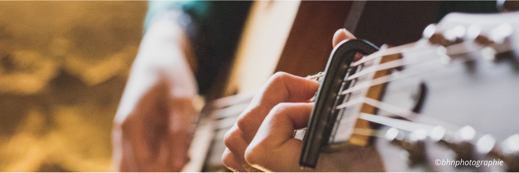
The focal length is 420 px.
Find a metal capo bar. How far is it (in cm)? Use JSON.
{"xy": [329, 97], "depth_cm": 24.8}
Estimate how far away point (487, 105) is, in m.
0.218
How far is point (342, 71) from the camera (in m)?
0.249
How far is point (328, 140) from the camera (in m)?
0.253
